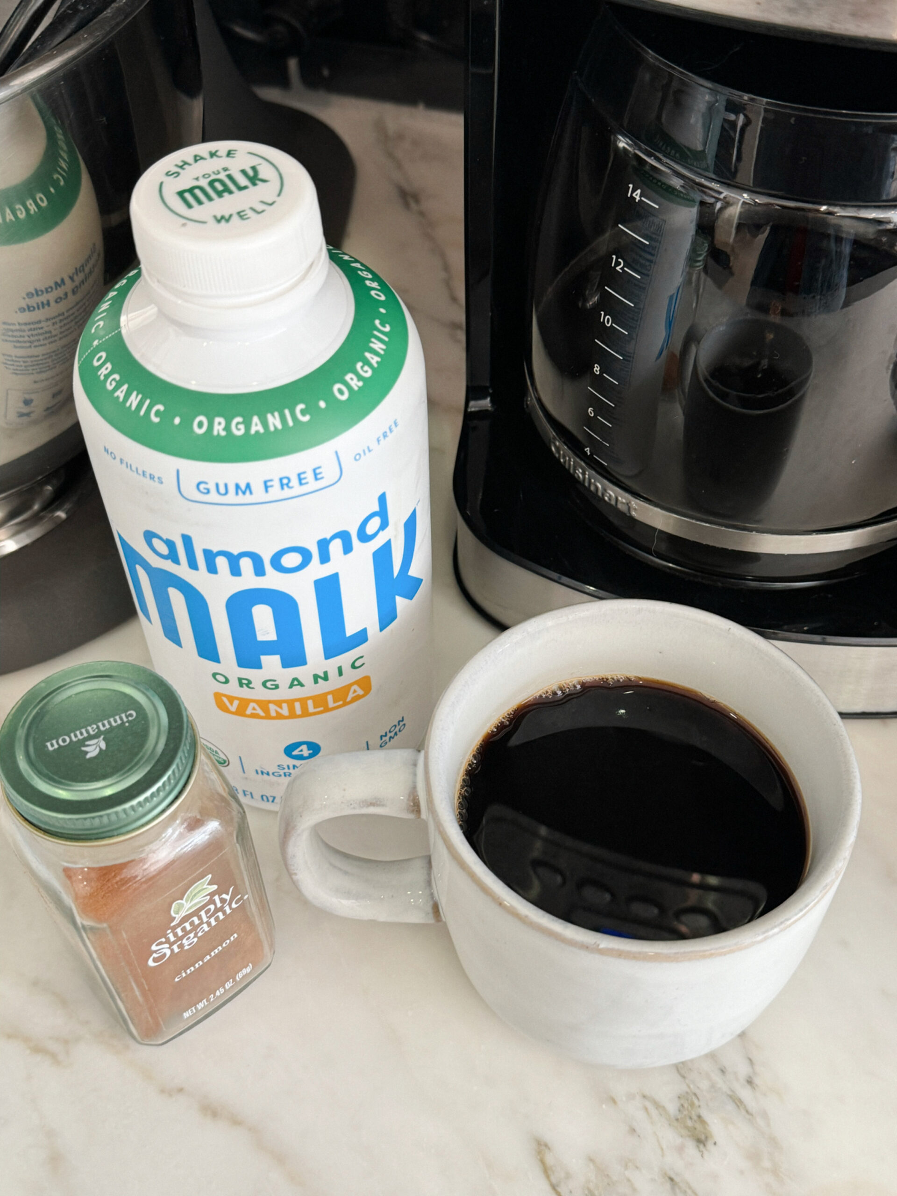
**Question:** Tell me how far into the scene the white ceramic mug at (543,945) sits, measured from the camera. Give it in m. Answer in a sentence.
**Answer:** The range from the camera to the white ceramic mug at (543,945) is 0.409 m.

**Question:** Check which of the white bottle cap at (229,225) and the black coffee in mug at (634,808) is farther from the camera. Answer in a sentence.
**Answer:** Of the white bottle cap at (229,225) and the black coffee in mug at (634,808), the camera is farther from the black coffee in mug.

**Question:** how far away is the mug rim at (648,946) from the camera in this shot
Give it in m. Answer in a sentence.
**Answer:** From where the picture was taken, the mug rim at (648,946) is about 0.398 m away.

